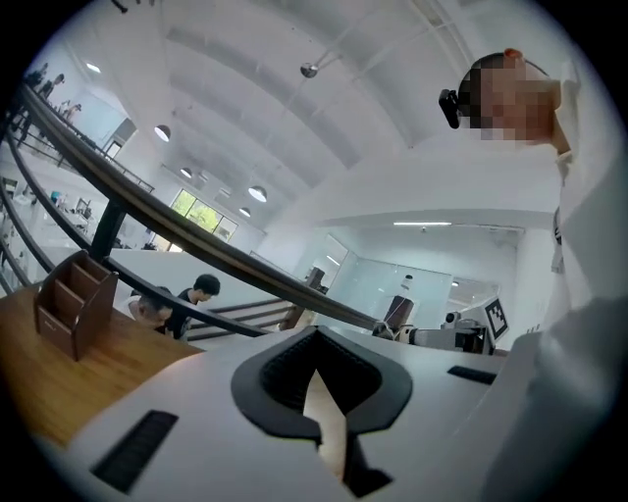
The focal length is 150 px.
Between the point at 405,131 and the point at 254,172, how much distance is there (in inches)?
195.06

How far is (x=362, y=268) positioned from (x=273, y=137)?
4457 millimetres

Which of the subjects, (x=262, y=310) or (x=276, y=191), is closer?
(x=262, y=310)

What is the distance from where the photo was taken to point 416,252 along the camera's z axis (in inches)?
123.81

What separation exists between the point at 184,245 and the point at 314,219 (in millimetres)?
2998

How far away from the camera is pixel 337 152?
3108 mm

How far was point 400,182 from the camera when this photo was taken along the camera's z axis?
1.765 meters

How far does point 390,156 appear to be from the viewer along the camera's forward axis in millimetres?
2271

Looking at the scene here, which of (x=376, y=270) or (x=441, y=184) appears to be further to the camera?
(x=376, y=270)

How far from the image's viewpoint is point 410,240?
133.02 inches

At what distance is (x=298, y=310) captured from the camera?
2.300 meters

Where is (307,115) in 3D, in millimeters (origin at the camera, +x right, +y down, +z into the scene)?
(-139, -2924, 2497)

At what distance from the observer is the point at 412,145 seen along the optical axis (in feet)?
6.317

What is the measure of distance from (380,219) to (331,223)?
3.561ft

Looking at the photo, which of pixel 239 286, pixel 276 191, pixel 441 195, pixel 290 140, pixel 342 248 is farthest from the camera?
pixel 276 191

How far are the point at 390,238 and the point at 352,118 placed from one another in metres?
3.101

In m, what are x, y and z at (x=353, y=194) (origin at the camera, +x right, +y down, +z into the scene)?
(0.712, -1.033, 2.522)

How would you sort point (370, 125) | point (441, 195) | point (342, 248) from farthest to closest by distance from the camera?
point (342, 248) > point (370, 125) > point (441, 195)

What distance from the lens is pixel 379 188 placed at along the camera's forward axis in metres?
2.060

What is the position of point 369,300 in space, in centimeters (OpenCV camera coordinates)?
(142.3, 125.8, 358.7)

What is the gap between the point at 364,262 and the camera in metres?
4.304

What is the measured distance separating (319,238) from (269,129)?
318.7cm
